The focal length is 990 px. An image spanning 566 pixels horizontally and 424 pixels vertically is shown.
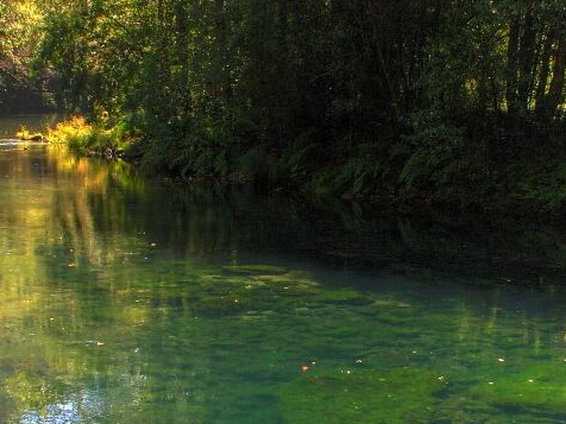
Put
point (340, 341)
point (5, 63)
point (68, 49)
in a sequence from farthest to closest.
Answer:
point (5, 63), point (68, 49), point (340, 341)

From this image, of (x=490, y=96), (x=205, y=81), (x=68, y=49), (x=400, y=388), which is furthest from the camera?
(x=68, y=49)

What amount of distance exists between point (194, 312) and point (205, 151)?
14.8m

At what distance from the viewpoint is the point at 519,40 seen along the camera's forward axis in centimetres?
1872

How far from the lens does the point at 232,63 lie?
71.8 ft

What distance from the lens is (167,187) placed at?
969 inches

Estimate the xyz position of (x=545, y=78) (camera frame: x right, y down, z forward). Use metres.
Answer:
(4.95, -2.50, 18.92)

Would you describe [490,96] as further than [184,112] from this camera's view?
No

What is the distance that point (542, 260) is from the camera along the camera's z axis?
14.8 meters

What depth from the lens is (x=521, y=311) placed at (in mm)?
11478

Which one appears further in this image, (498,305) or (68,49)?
(68,49)

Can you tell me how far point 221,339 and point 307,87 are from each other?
41.9 feet

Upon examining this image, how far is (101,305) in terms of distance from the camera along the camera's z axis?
11.7 meters

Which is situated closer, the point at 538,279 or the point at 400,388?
the point at 400,388

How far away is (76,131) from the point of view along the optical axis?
34.6 metres

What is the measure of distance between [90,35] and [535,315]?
64.2ft

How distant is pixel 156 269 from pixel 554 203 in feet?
25.8

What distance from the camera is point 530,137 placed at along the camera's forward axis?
1919 centimetres

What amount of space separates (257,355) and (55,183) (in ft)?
53.1

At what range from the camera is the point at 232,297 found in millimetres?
12185

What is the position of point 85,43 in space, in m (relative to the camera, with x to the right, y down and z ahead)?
(-5.59, -4.74, 28.58)

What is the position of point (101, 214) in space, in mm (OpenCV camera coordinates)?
(-3561, 62, 19644)

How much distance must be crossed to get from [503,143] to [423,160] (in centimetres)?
157
